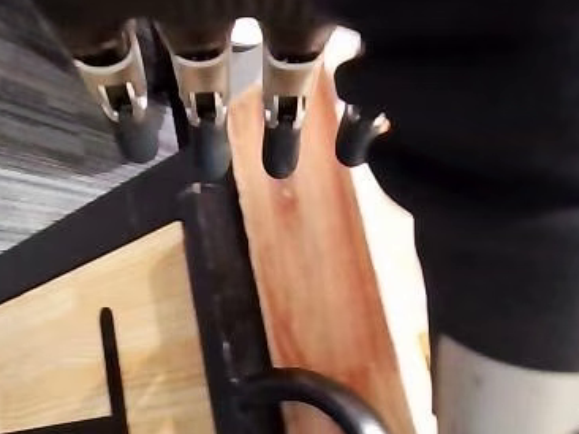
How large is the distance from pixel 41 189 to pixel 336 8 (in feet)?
2.631

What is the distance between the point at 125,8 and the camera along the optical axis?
86 millimetres

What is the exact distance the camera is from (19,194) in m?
0.722

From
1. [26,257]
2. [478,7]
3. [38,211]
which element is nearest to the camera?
[478,7]

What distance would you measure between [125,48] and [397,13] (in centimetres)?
7.1

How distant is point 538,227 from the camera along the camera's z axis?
59 mm

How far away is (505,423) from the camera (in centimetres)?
7.6

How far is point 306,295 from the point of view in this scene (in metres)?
0.243

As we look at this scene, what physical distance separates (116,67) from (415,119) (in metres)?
0.084

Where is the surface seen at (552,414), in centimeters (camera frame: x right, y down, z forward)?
(4.1, 3.0, 7.3)

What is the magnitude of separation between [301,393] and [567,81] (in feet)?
0.619

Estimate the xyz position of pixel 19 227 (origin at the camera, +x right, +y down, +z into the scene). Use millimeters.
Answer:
(-405, 16, 701)

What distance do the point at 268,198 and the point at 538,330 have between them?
20.6 centimetres

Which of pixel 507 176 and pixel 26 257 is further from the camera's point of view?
pixel 26 257

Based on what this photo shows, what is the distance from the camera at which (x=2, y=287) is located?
367 mm

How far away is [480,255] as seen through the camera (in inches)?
2.56

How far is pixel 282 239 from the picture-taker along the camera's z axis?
0.256 m

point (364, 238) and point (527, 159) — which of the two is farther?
point (364, 238)

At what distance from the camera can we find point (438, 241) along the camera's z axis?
6.8 centimetres

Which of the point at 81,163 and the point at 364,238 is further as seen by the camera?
the point at 81,163

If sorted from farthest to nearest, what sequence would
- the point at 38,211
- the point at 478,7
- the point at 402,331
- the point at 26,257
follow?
1. the point at 38,211
2. the point at 26,257
3. the point at 402,331
4. the point at 478,7

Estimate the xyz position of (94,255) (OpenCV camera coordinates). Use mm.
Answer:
(-131, 26, 311)

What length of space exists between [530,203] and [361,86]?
26 millimetres
